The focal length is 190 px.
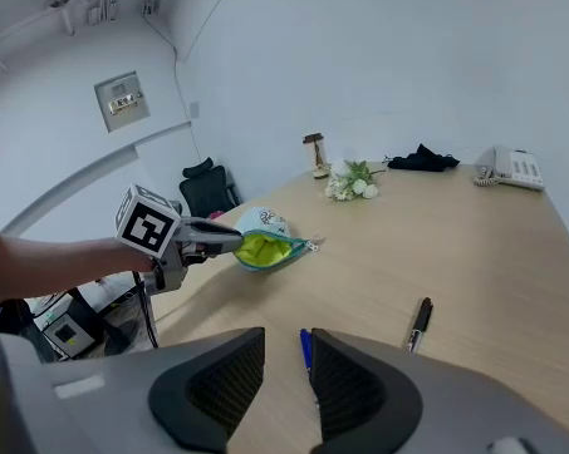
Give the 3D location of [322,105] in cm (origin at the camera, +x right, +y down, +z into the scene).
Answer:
(19.5, -64.7, 91.9)

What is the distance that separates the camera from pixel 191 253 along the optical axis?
278 mm

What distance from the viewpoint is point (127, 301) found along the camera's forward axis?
72.62 inches

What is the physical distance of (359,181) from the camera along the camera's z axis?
497 millimetres

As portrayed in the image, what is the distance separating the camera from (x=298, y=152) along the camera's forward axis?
1.211 m

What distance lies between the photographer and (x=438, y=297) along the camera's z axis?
19.4cm

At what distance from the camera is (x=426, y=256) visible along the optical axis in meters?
0.263

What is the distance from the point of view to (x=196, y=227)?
1.040 ft

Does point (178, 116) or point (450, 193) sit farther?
point (178, 116)

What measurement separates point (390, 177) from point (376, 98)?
40.0 cm

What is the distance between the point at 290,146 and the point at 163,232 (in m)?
1.165

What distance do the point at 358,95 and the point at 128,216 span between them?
3.180ft

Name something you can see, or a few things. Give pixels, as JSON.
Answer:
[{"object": "pen", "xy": [307, 349]}]

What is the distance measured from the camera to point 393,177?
61.1cm

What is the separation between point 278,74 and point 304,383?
137.8cm

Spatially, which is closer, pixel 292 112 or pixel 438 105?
pixel 438 105

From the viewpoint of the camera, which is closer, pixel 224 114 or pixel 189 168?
pixel 224 114

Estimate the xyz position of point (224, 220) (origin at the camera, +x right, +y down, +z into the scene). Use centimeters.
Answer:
(-23.3, -2.8, 72.1)
